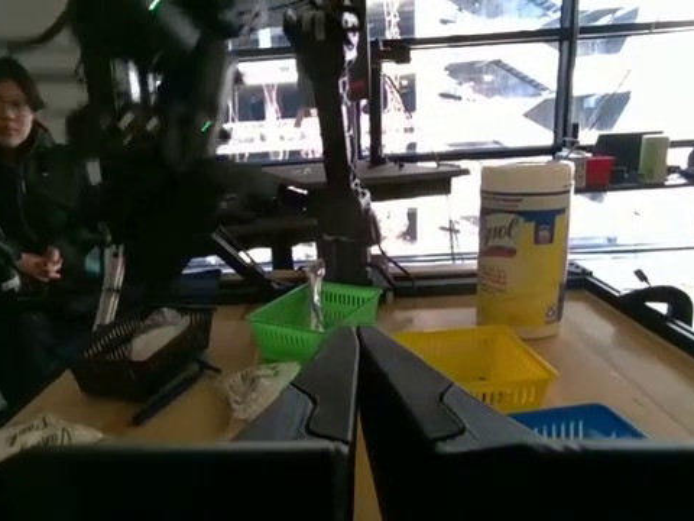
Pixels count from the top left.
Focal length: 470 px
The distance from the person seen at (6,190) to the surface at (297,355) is 1236 millimetres.
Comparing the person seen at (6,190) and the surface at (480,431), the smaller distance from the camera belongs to the surface at (480,431).
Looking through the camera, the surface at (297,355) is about 525 millimetres away.
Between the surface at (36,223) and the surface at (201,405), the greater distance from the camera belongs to the surface at (36,223).
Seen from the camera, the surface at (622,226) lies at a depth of 3249 millimetres.
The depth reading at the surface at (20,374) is 1265 millimetres.
